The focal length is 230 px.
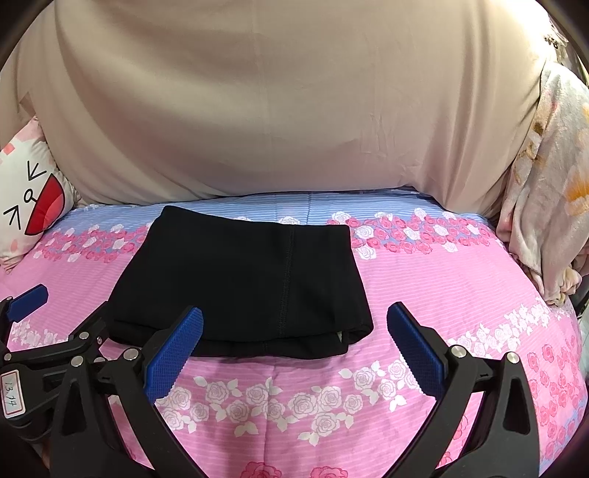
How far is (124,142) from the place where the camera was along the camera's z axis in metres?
0.272

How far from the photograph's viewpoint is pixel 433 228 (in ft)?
1.310

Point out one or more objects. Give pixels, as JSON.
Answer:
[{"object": "floral blanket", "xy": [545, 191]}]

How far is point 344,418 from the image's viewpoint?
0.580 ft

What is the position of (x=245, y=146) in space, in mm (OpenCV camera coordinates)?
(-88, -157, 352)

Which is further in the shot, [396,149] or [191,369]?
[396,149]

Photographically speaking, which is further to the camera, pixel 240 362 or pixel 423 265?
pixel 423 265

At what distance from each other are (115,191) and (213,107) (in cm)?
27.1

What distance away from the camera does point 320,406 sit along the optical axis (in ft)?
0.619

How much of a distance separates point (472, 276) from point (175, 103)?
1.826 ft

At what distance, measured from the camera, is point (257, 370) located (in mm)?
219

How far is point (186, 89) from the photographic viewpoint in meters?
0.256

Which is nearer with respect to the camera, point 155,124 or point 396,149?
point 155,124

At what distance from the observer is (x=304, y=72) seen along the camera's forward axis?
0.281m

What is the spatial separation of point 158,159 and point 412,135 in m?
0.464

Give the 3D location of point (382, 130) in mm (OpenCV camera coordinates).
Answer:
(152, -199, 357)

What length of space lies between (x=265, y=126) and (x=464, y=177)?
422 mm

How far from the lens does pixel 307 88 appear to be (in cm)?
30.0
